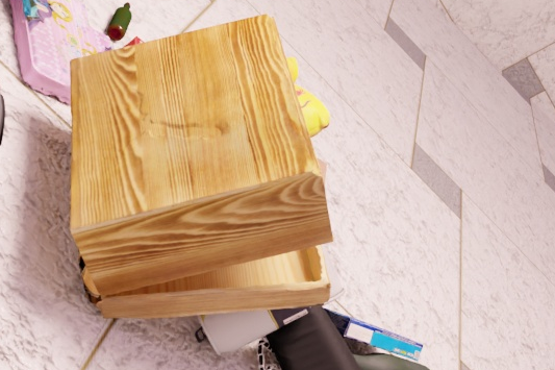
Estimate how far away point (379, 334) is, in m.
1.20
